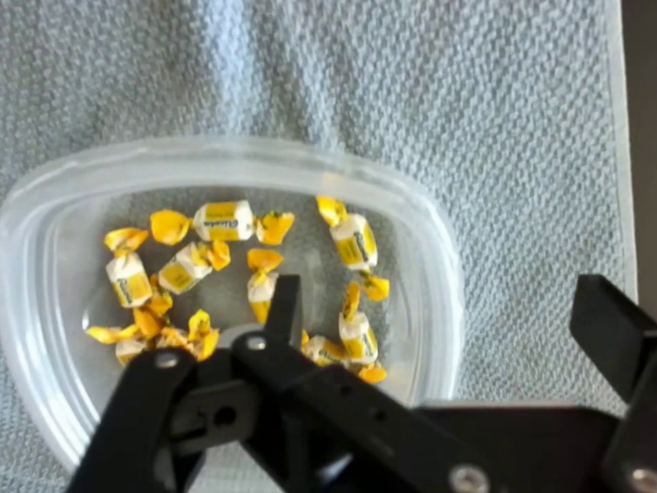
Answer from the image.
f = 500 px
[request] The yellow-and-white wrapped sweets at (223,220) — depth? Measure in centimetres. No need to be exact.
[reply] ~21cm
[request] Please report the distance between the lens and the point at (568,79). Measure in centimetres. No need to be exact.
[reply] ~20cm
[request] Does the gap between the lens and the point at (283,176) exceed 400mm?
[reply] No
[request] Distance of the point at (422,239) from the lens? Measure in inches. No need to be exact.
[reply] ~9in
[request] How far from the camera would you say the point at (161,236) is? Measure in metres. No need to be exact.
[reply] ~0.22m
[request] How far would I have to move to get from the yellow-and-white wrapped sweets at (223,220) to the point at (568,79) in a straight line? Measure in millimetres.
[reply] ~151mm
